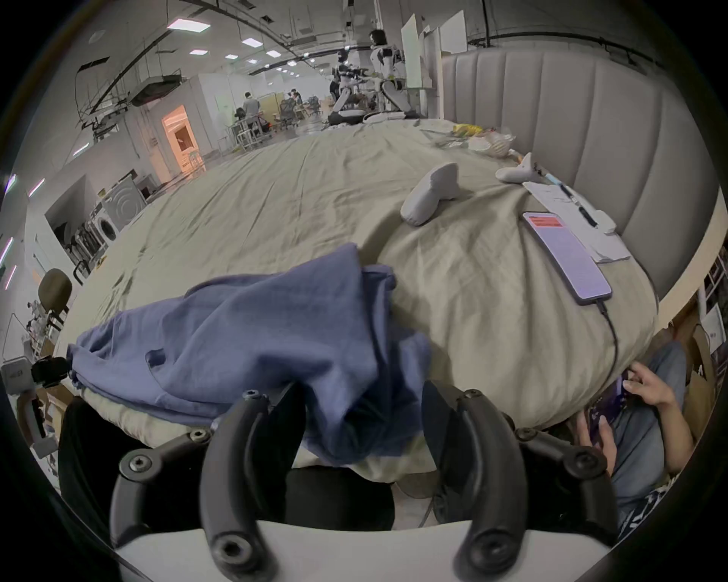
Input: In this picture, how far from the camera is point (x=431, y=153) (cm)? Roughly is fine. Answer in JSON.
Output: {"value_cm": 42}
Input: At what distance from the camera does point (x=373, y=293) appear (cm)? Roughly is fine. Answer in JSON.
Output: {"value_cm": 20}
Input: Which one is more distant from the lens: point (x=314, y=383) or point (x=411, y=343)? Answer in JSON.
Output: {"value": "point (x=411, y=343)"}
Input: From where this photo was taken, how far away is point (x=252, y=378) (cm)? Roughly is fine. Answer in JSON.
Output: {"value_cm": 14}
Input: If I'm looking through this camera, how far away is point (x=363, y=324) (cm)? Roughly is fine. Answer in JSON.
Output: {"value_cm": 17}
